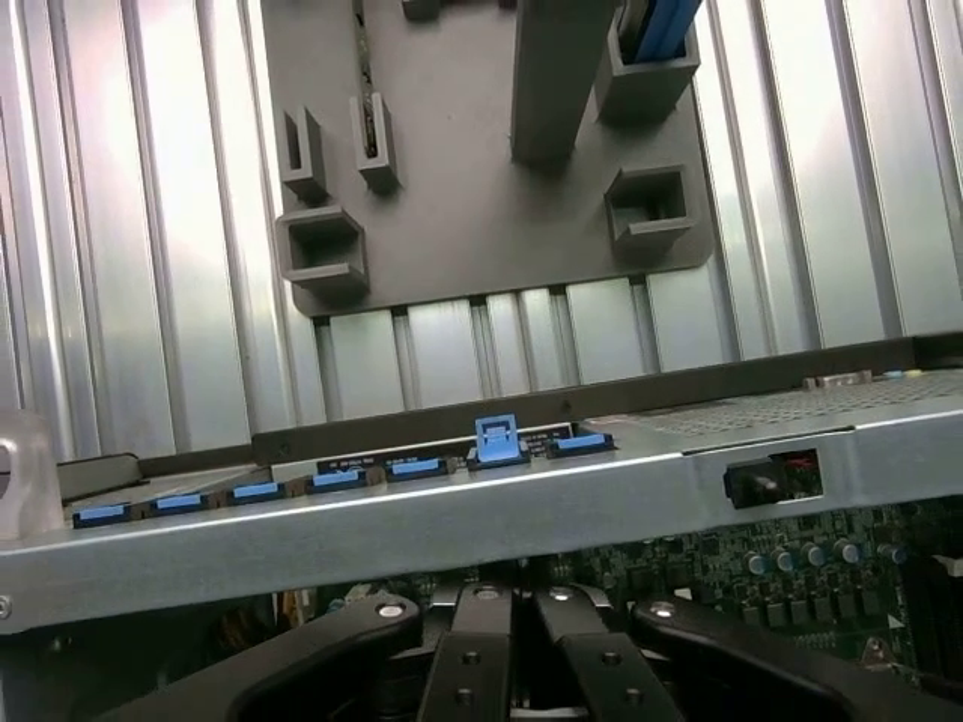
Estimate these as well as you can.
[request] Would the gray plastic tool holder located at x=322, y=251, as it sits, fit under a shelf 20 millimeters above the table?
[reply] nope
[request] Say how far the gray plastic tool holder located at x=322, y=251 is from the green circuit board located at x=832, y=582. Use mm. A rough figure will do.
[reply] ~277 millimeters
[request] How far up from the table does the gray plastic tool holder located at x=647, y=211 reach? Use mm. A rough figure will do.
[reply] ~44 millimeters
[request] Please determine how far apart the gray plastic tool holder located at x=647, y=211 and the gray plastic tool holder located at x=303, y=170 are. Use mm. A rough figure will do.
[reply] ~163 millimeters
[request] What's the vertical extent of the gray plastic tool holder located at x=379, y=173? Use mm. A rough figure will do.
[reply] ~32 millimeters
